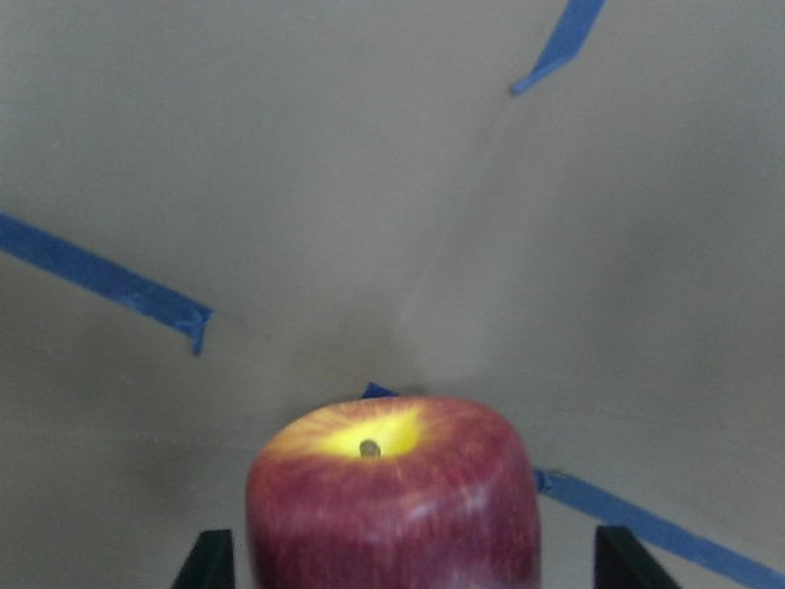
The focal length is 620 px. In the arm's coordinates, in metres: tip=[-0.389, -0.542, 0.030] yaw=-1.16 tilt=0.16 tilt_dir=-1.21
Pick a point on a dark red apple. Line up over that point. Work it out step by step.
Dark red apple: pixel (392, 519)
Spot straight below the gripper: (410, 543)
Error right in the image ≈ -0.011 m
Error up in the image ≈ 0.021 m
Image right, in the arm's axes = (cos(yaw), sin(yaw)) = (cos(-1.16), sin(-1.16)) = (0.399, -0.917)
Image up, in the arm's axes = (-sin(yaw), cos(yaw)) = (0.917, 0.399)
Move = error right × image right + error up × image up = -0.011 × (0.399, -0.917) + 0.021 × (0.917, 0.399) = (0.015, 0.018) m
Goal = tip + move = (-0.389, -0.542) + (0.015, 0.018) = (-0.374, -0.524) m
Length of the move = √(0.015² + 0.018²) = 0.023 m
Lined up to begin with (within 0.02 m)? 0.023 ≥ 0.02, so no
